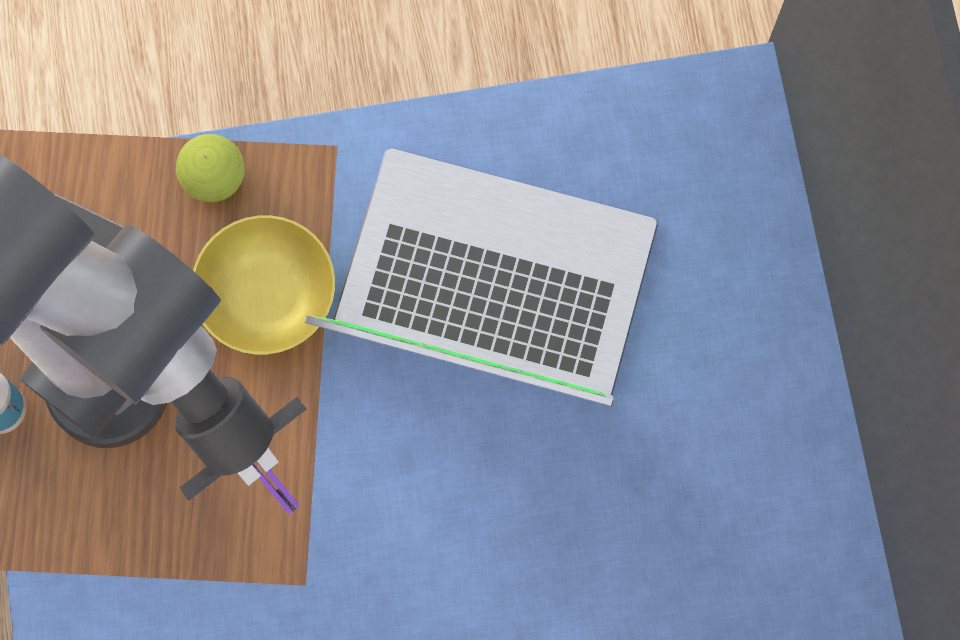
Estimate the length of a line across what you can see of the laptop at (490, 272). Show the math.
True span ~ 32.2 cm
Endpoints: (359, 237), (634, 312)
Span in the image = sqrt((634 - 359)**2 + (312 - 237)**2) = 285 px
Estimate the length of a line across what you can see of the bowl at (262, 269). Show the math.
True span ~ 15.5 cm
Endpoints: (253, 216), (278, 351)
Span in the image = sqrt((278 - 253)**2 + (351 - 216)**2) = 137 px
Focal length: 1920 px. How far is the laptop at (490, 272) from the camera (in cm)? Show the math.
Depth = focal length * true span / span in the image = 1920 * 32.2 / 285 = 216.9 cm
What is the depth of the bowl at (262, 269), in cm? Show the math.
Depth = focal length * true span / span in the image = 1920 * 15.5 / 137 = 217.2 cm
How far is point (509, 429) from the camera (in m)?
2.131
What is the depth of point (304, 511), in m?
2.108
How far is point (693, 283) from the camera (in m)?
2.171
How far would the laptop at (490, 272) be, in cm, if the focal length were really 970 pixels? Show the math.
Depth = focal length * true span / span in the image = 970 * 32.2 / 285 = 109.6 cm
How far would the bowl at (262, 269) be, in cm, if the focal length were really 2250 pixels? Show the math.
Depth = focal length * true span / span in the image = 2250 * 15.5 / 137 = 254.6 cm
